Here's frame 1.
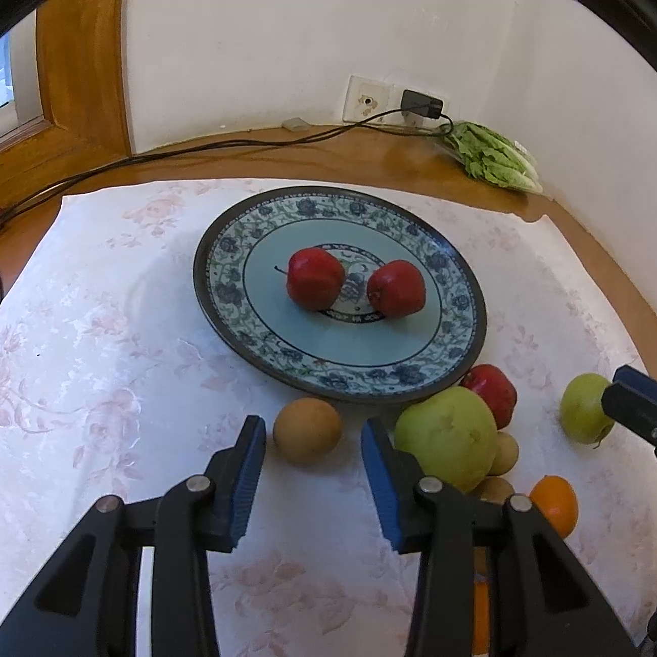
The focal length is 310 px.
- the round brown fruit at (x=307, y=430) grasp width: 28 mm
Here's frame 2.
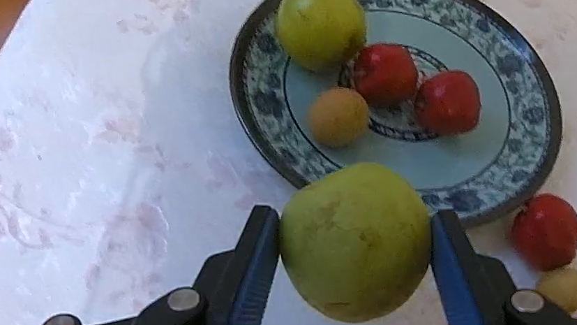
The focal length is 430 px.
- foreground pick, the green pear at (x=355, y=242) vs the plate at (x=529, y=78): the green pear
